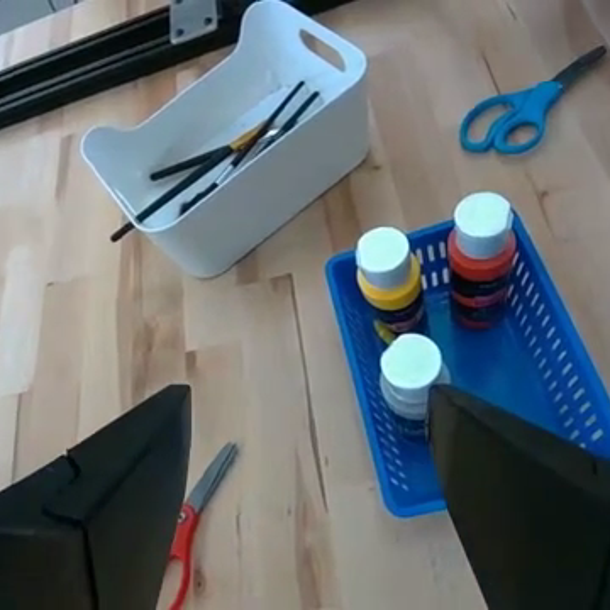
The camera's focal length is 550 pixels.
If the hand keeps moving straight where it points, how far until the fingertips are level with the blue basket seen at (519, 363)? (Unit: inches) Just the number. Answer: 7.9
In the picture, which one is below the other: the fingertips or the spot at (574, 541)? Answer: the spot at (574, 541)
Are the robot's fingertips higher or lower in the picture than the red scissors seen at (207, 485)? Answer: higher
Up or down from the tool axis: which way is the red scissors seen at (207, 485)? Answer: down
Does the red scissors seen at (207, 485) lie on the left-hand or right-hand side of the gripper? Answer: left
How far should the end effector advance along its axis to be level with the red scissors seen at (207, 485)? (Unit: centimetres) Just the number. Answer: 19.5
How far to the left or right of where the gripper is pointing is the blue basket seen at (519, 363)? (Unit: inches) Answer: 5.6 right
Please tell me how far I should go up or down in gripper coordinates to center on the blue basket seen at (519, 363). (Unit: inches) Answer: 3.4 down
